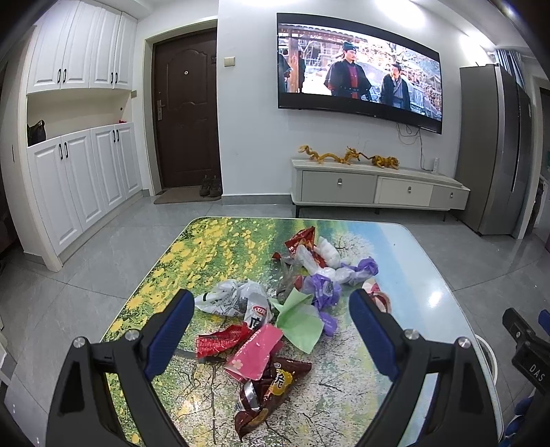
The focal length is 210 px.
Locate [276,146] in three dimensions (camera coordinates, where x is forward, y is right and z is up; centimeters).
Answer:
(160.3, 3.5, 67.8)

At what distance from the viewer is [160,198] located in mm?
2098

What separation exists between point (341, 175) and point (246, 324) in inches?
54.38

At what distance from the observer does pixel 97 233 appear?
146.4 cm

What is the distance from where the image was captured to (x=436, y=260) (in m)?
1.07

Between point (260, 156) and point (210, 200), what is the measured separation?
680mm

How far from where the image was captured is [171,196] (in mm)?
2126

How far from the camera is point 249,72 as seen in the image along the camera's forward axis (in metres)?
1.30

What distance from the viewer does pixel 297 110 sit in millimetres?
1444

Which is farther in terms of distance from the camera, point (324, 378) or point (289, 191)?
point (289, 191)

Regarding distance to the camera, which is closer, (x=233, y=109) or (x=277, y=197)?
(x=233, y=109)

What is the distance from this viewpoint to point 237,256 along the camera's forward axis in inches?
15.94

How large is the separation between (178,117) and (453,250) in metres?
2.97

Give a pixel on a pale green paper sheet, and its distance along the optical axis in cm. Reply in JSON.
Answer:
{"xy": [301, 323], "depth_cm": 23.1}

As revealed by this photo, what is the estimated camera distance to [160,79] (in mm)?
1747

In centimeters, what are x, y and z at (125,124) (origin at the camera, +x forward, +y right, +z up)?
(166.7, -158.9, 116.6)

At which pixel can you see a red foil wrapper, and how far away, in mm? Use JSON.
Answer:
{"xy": [220, 342], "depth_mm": 220}

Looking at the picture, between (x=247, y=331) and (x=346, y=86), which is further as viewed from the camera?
(x=346, y=86)

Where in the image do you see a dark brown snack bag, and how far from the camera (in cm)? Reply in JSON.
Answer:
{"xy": [266, 392], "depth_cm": 15.3}

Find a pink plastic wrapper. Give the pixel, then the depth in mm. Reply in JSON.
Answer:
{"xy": [256, 352], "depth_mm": 197}

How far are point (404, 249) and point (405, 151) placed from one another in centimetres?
164.6
